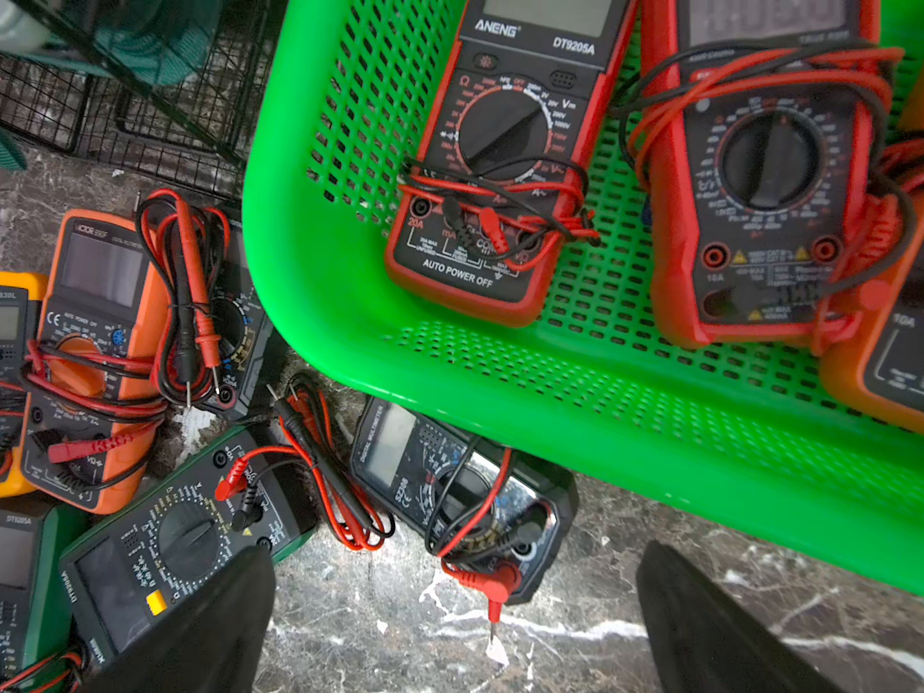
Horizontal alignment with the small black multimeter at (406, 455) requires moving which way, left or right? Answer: left
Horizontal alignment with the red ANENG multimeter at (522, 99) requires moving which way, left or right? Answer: right
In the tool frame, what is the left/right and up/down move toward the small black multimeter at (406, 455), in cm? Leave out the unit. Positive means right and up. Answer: -2.6, -5.1
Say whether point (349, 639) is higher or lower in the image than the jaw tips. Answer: lower
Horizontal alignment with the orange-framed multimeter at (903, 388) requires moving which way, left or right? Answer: right
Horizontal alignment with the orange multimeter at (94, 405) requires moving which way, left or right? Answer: left
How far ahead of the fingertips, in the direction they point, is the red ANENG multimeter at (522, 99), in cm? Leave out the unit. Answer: 16.1
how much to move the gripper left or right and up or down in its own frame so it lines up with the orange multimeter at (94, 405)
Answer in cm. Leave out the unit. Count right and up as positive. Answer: -20.8, -4.0
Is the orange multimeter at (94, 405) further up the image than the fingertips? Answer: yes
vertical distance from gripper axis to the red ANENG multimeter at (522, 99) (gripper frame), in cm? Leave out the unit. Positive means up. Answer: +10.4
